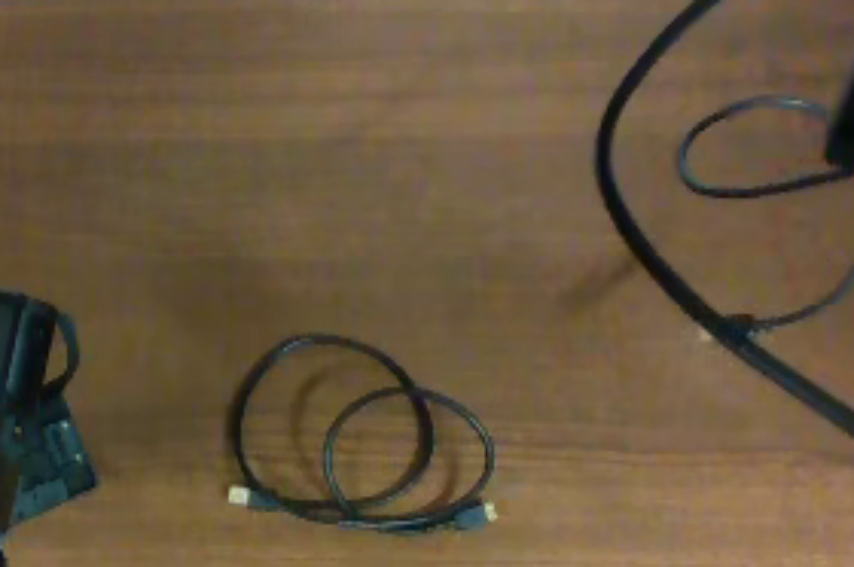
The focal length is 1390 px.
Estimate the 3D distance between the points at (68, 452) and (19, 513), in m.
0.049
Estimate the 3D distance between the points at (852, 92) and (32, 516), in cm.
47.9
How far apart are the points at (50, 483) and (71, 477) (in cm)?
2.4
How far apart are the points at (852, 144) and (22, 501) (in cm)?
47.0
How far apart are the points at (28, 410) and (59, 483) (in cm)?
10.3
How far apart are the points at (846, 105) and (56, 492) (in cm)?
46.3
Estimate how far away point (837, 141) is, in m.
0.505
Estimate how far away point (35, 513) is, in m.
0.788
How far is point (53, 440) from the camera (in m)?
0.812
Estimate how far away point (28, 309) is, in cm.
68.8
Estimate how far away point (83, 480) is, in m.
0.814
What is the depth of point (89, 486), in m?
0.814
